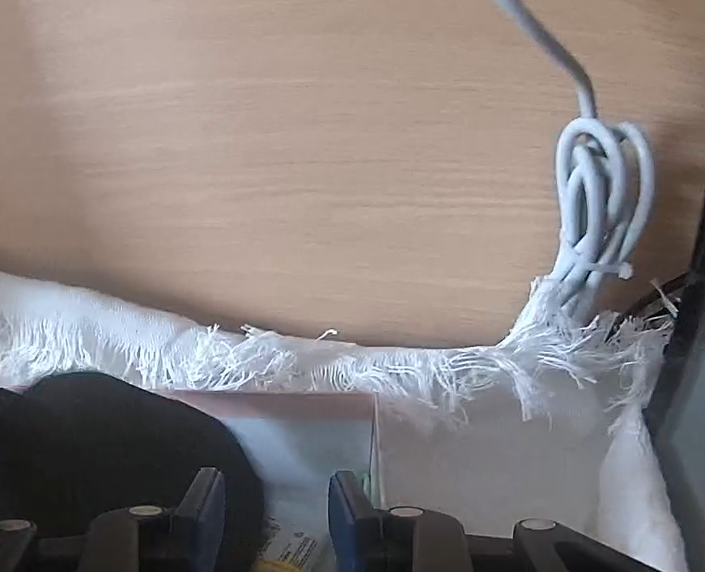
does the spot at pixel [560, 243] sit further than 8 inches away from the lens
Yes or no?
yes
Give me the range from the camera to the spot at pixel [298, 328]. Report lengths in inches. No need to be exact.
13
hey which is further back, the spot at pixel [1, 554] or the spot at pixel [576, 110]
spot at pixel [576, 110]
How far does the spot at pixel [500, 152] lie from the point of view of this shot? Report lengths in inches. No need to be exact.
11
